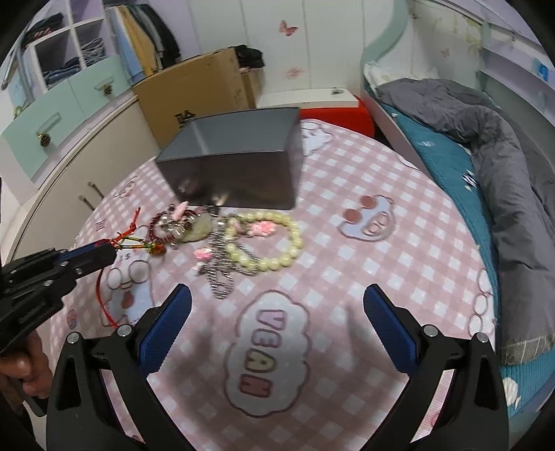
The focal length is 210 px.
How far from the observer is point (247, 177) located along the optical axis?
0.184 metres

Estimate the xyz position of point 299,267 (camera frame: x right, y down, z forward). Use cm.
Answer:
(1.8, 3.3, 16.9)

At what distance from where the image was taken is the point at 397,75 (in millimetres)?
1015

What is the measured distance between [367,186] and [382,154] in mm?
71

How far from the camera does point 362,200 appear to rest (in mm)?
201

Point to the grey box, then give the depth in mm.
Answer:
(240,163), 172 mm

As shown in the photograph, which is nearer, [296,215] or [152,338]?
[152,338]

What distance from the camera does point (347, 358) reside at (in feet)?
0.393

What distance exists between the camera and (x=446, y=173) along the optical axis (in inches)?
22.99

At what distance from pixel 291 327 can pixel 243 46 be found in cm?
132.3

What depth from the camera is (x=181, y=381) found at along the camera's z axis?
0.120 m

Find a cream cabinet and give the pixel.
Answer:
(79, 174)

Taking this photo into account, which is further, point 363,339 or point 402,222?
point 402,222

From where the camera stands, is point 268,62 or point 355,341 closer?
point 355,341

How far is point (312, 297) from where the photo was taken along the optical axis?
152mm

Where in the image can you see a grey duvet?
[503, 167]

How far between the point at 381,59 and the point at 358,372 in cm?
166.6

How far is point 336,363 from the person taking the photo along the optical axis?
11.9 cm

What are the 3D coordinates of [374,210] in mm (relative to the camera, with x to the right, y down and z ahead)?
(94, -15, 191)

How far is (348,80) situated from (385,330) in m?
1.635
